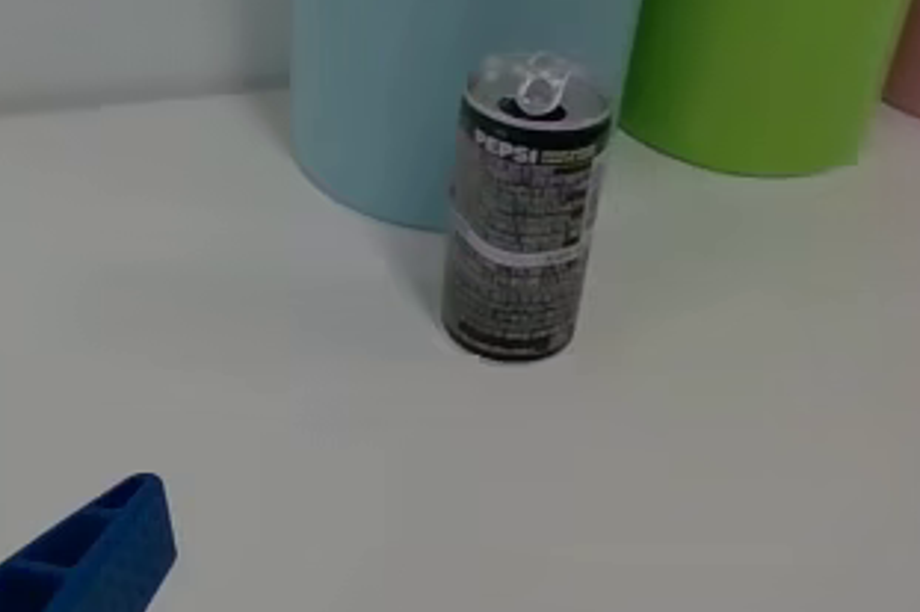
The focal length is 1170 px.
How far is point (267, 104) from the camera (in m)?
0.574
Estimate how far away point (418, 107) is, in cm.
47.1
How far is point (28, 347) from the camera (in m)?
0.401
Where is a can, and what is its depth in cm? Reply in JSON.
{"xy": [530, 155], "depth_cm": 38.5}
